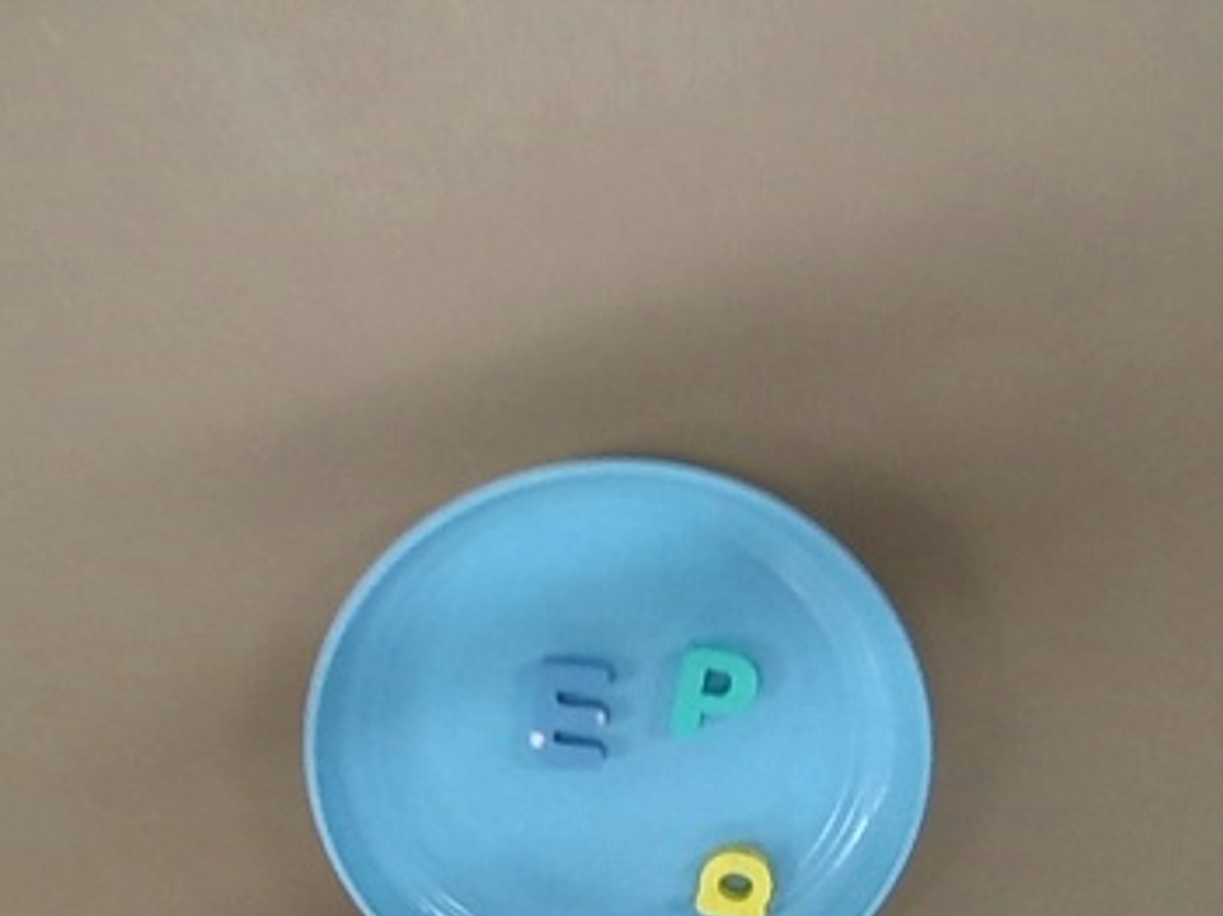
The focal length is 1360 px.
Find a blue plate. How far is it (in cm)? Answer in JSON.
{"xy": [621, 740], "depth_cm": 44.6}
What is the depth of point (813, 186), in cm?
41.1
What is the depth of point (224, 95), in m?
0.41
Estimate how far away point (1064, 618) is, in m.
0.44
